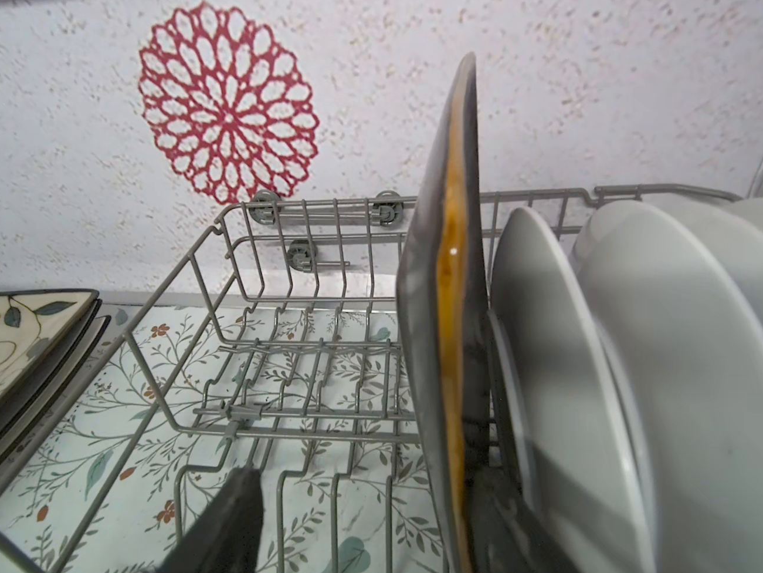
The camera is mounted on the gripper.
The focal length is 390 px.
[request] If this photo were cropped to just its right half, would most of the round white plate near (592, 514) survive the crop?
[reply] yes
[request] If the robot turned its wrist camera as little as possible so that the round white plate near (592, 514) just slipped out of view, would it turn right or left?
[reply] left
